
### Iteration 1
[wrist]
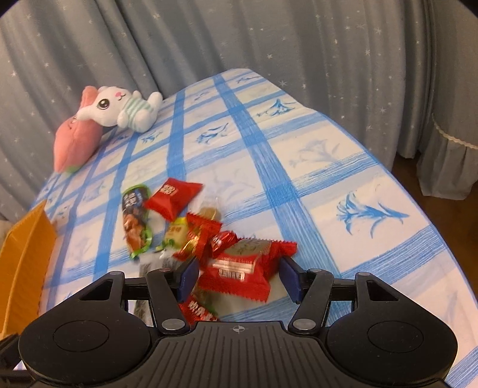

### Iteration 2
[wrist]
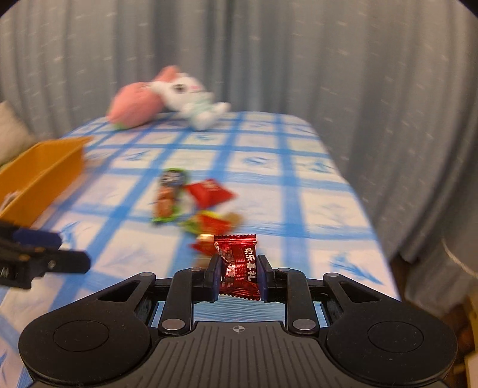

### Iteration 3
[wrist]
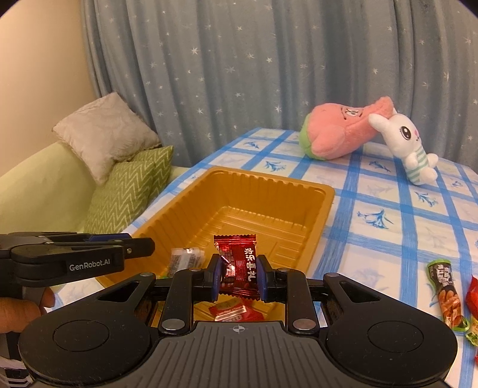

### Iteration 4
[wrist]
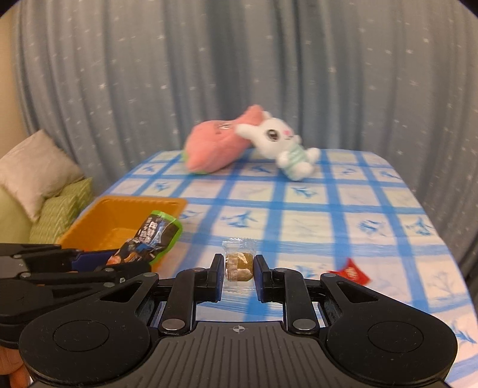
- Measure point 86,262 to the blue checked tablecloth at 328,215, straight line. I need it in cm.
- 38.8 centimeters
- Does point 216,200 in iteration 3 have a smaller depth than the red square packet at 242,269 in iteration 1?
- no
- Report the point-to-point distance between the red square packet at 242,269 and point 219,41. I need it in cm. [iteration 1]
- 73.0 centimeters
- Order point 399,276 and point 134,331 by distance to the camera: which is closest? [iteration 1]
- point 134,331
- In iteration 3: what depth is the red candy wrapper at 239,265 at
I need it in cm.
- 13.4 centimeters
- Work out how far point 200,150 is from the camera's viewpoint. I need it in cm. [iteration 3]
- 103.5 centimeters
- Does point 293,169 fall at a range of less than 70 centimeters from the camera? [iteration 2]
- yes
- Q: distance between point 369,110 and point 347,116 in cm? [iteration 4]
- 9.0 centimeters
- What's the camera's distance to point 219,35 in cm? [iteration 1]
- 56.1 centimeters
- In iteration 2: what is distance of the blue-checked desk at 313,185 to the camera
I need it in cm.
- 34.8 centimeters
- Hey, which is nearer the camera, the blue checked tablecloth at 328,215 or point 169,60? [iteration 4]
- the blue checked tablecloth at 328,215
